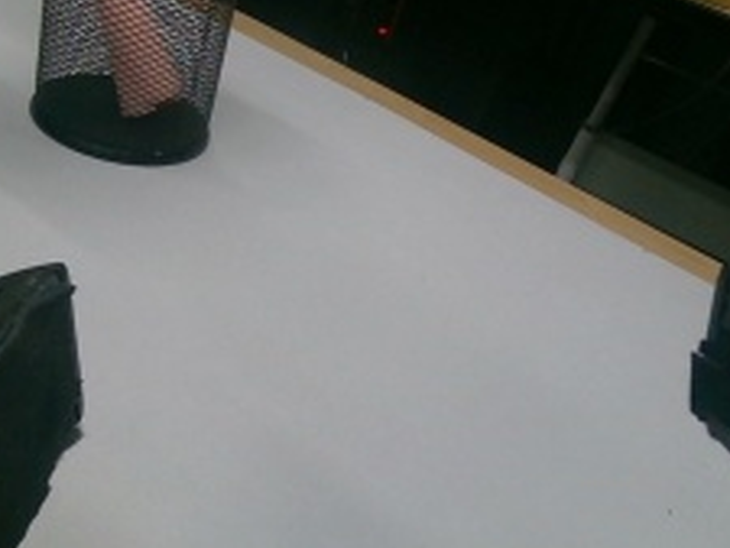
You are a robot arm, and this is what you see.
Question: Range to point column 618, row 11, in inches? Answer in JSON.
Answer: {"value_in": 62.1}

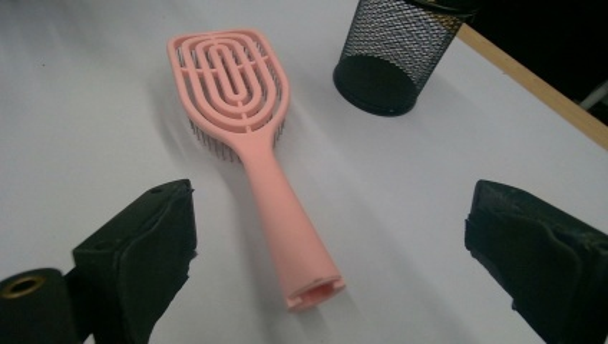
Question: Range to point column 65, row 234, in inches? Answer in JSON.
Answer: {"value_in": 6.5}

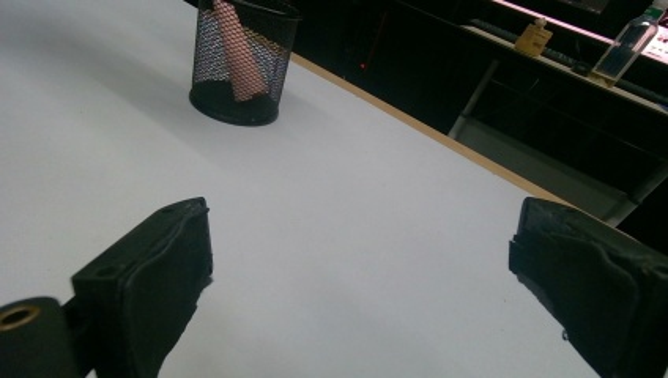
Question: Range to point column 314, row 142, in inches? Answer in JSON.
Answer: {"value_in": 12.7}

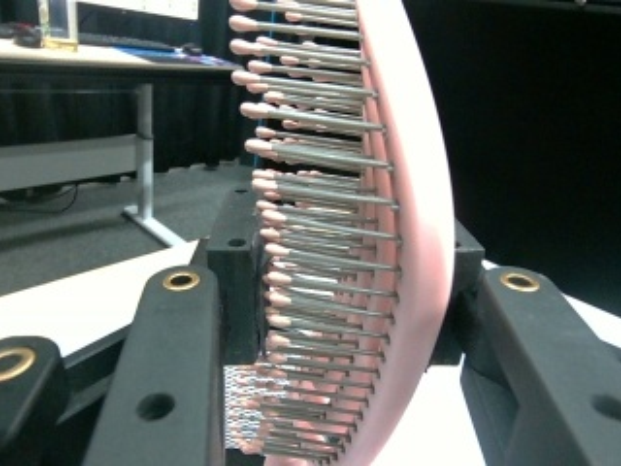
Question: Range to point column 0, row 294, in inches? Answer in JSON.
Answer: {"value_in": 50.6}

